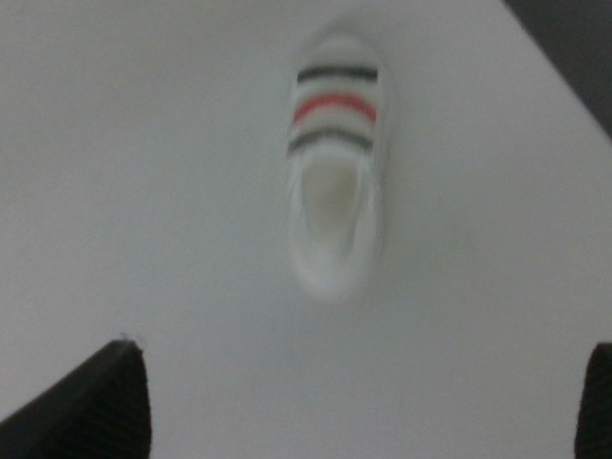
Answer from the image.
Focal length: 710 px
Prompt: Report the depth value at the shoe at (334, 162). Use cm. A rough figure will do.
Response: Roughly 33 centimeters

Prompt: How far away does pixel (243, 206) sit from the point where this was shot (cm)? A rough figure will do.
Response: Roughly 38 centimeters

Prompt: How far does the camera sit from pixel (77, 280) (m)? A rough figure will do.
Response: Roughly 0.38 meters

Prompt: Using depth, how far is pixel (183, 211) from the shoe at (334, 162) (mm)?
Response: Roughly 98 millimeters

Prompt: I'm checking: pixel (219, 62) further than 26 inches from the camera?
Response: No

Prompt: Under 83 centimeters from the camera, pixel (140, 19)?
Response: Yes

